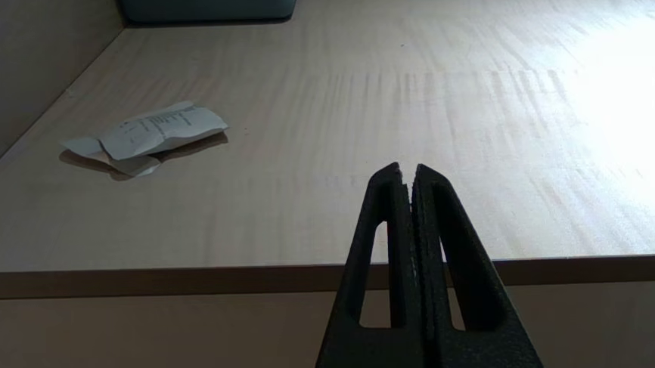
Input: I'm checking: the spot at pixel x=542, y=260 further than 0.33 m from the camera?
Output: nope
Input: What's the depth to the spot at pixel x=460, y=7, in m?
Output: Its depth is about 0.506 m.
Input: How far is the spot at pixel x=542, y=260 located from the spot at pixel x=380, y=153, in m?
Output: Just about 0.122 m.
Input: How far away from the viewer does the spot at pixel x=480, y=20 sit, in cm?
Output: Estimated at 47.8 cm.
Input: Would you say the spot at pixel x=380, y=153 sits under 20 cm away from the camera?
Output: nope
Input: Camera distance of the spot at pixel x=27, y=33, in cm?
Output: Roughly 36.6 cm from the viewpoint.
